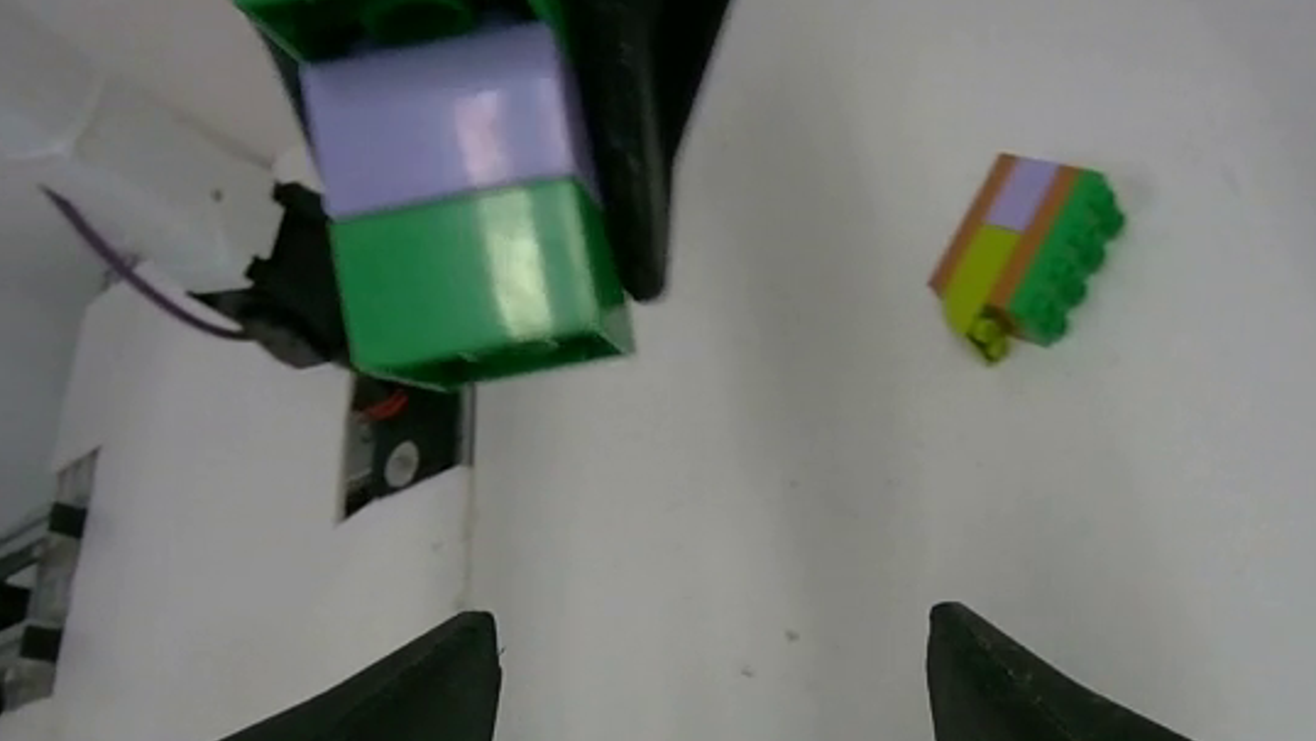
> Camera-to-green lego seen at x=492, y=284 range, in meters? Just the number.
0.118
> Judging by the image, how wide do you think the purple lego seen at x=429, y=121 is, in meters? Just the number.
0.018
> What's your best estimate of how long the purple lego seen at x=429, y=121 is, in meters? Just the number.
0.032
